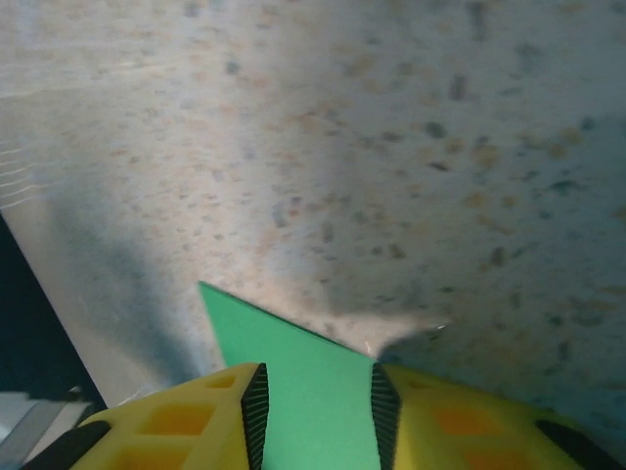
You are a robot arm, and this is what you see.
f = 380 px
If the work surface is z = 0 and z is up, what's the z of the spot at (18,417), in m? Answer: 0.070 metres.
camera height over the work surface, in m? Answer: 0.056 metres.
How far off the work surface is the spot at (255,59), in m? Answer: 0.000 metres.
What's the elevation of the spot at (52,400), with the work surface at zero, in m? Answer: 0.058 metres.
